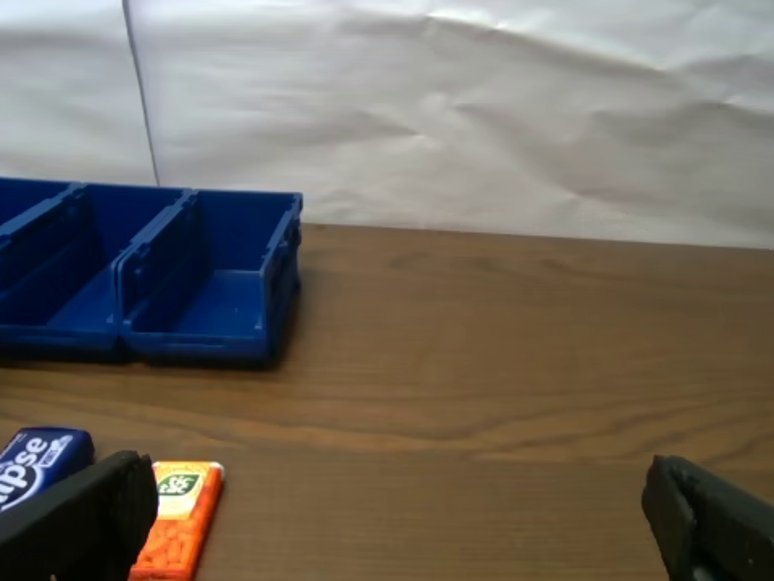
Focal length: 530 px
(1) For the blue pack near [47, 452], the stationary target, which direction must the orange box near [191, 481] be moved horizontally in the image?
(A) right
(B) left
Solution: (B) left
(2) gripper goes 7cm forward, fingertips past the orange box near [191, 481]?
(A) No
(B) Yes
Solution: (A) No
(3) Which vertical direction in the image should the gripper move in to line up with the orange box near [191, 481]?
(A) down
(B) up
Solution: (A) down
